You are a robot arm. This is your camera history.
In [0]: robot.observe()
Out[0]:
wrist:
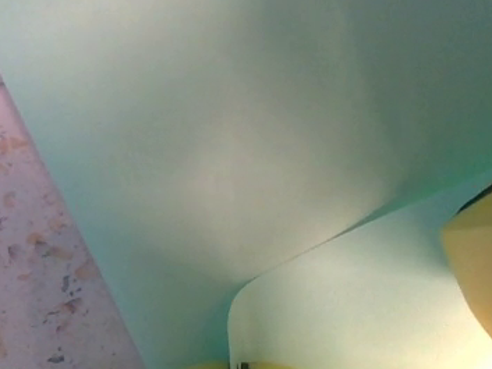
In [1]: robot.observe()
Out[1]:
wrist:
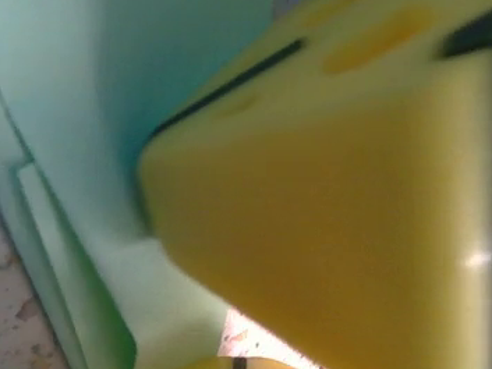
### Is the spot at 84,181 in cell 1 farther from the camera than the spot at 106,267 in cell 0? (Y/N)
N

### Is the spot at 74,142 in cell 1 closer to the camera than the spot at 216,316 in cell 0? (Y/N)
Y

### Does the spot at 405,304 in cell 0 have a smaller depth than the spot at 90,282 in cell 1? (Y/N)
N

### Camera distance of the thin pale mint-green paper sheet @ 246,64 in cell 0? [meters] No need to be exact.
0.08

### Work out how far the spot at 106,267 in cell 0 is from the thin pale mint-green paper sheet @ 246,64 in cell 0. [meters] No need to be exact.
0.04

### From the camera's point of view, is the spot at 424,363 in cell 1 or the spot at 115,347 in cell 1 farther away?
spot at 115,347 in cell 1

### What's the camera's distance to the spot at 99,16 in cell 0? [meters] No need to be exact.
0.08

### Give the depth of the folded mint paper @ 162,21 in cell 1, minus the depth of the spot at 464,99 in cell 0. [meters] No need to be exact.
-0.02

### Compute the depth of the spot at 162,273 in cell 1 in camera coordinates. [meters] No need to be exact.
0.08

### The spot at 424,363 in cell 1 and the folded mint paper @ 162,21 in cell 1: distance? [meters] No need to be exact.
0.05

